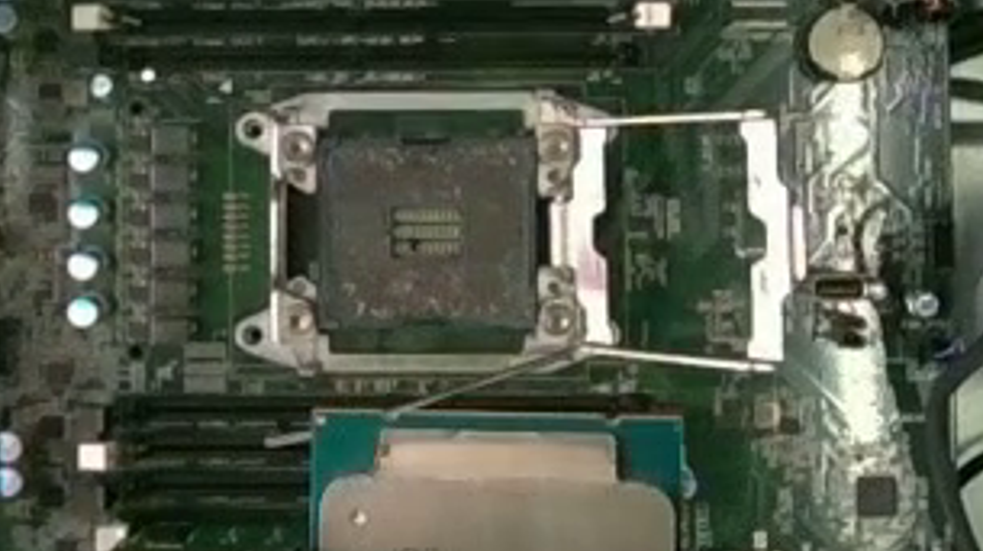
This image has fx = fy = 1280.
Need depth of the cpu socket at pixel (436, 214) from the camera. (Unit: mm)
345 mm.
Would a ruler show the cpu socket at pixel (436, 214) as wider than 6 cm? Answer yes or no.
Yes.
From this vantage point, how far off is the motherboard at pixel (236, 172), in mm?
348 mm.
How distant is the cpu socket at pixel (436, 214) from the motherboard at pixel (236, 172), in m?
0.055 m.
